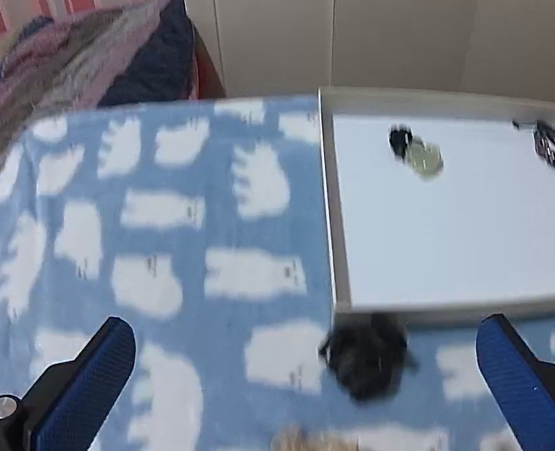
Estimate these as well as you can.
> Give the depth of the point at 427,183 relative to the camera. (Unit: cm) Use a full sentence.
In this image, the depth of the point at 427,183 is roughly 36.1 cm.
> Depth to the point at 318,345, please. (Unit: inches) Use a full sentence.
The camera is separated from the point at 318,345 by 10.8 in.
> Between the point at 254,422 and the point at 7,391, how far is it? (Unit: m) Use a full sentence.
A straight line from the point at 7,391 to the point at 254,422 would be 0.187 m long.
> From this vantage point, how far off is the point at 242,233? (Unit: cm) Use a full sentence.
The depth of the point at 242,233 is 33.3 cm.
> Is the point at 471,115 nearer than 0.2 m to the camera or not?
No.
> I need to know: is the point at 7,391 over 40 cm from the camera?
No.
